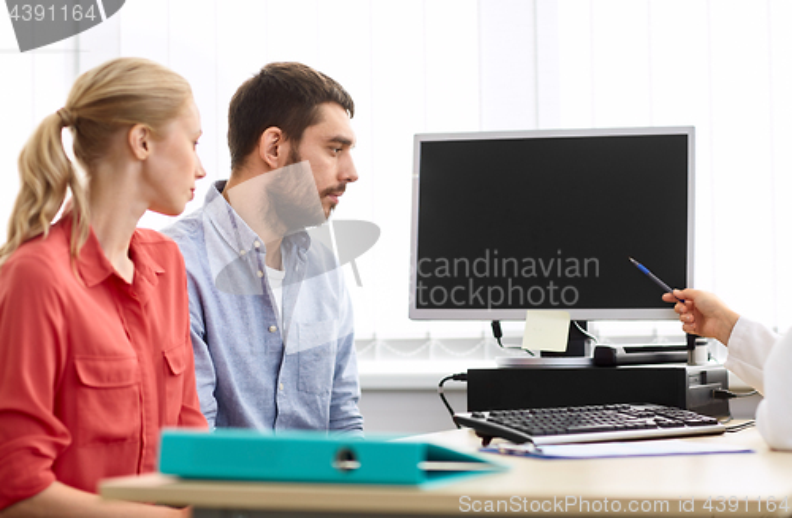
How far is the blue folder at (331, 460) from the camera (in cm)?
208.5
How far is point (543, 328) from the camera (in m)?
3.229
